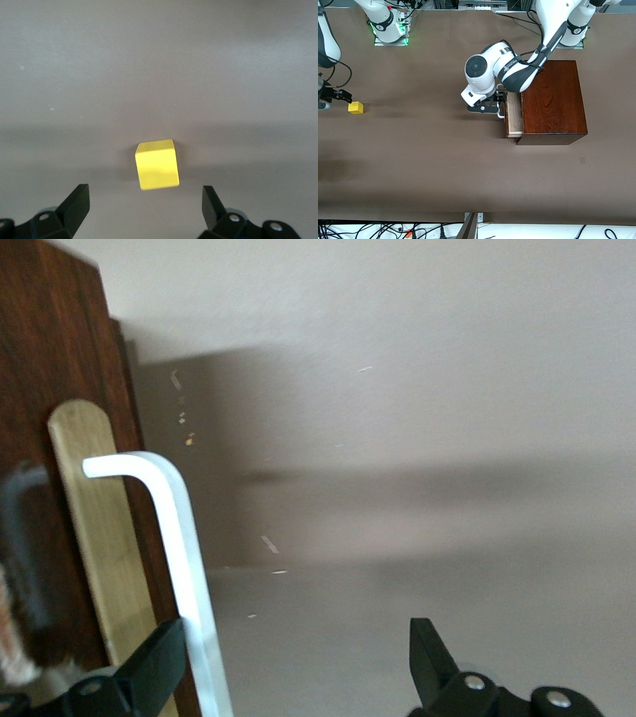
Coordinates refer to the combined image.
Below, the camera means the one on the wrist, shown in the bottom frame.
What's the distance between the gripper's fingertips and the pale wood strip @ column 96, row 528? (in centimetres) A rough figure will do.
9 cm.
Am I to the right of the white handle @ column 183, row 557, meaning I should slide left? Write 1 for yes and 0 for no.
1
